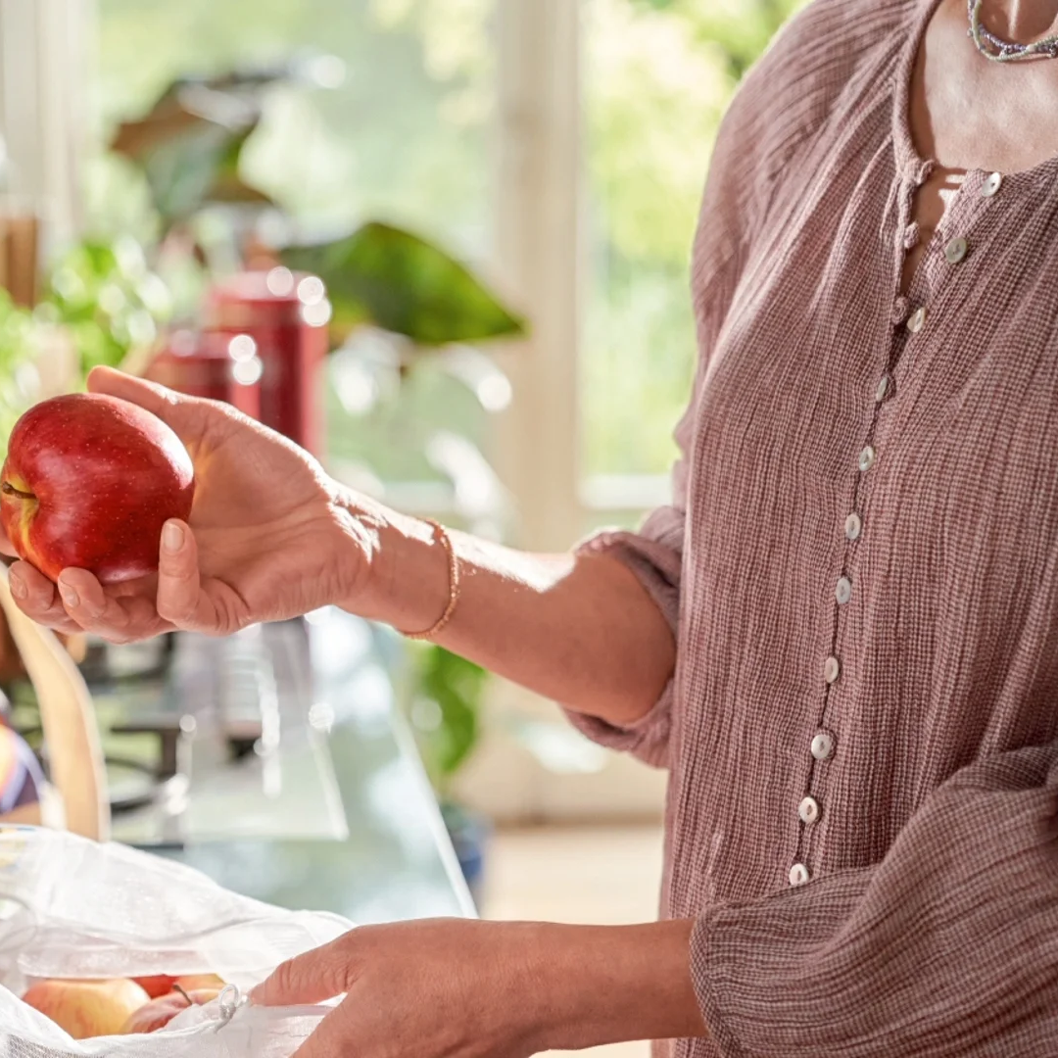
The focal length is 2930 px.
<question>Give me the range from the camera to the spot at pixel (975, 414). [centimetres] Roughly is fine.</question>
<answer>121cm</answer>
<question>In this image, is the gold bracelet over 300cm away from the camera?</question>
<answer>nope</answer>
<question>please estimate depth for the spot at pixel (889, 414)
[centimetres] Roughly is fine.</question>
<answer>125cm</answer>
<question>How far is the spot at pixel (975, 414) to the gold bracelet @ (450, 584)? [centimetres] Roughly is fine.</question>
<answer>28cm</answer>
<question>From where this photo was taken, how far away is the spot at pixel (592, 632)? [centimetres] Roughly is fine.</question>
<answer>143cm</answer>
<question>What's the depth to the spot at pixel (499, 628)? [centimetres] Roughly is fine.</question>
<answer>141cm</answer>
<question>Estimate, in the real 3D scene, the distance from the spot at pixel (889, 414) to the spot at pixel (592, 632). [centimetres] Roughly is fine.</question>
<answer>22cm</answer>
